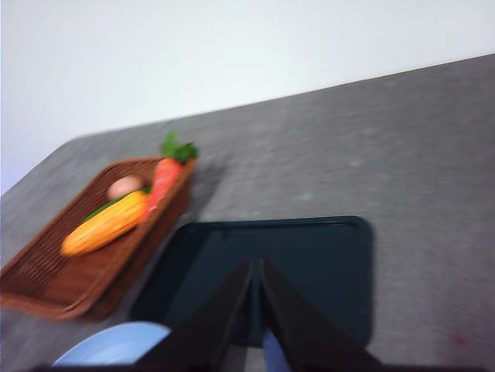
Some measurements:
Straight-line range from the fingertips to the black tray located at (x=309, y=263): 265 mm.
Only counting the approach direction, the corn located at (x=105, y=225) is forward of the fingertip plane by 337 mm.
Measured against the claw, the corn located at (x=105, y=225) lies left.
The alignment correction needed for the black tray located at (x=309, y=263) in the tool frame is 60 mm to the right and 143 mm down.
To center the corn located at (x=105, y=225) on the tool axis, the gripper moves 209 mm to the left and 160 mm down.
